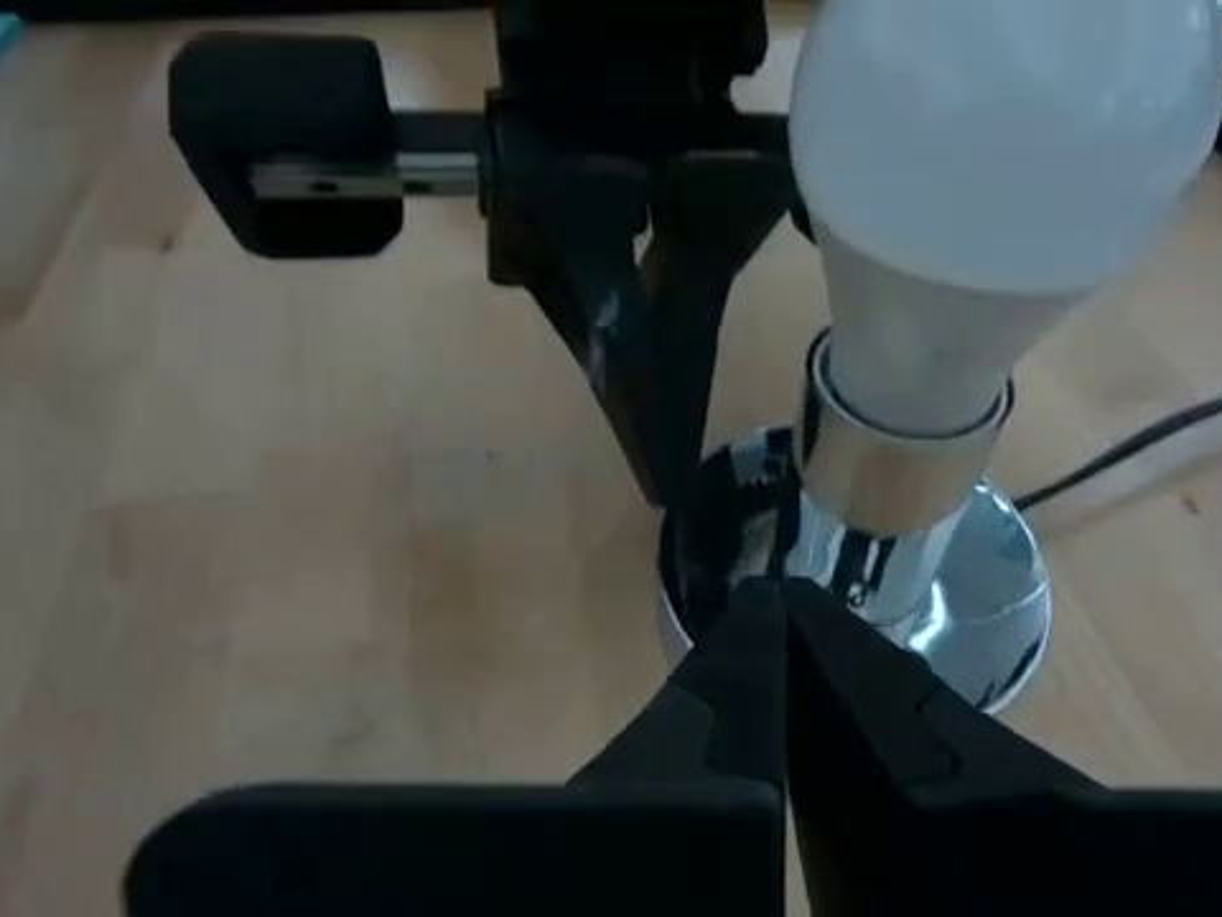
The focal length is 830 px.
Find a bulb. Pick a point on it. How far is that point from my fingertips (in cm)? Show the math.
Where the fingertips would meet: pixel (776, 602), depth ≈ 10.9 cm
Bulb: pixel (1006, 118), depth ≈ 11.4 cm
Ahead = object depth − fingertip depth = 11.4 − 10.9 = 0.5 cm
Right of the fingertips ≈ 3.2 cm
Down from the fingertips ≈ -6.6 cm
Distance = √(ahead² + right² + down²) = √(0.5² + 3.2² + (-6.6)²) = 7.4 cm
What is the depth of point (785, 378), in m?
0.279
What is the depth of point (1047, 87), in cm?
11.1
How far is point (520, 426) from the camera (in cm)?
25.8
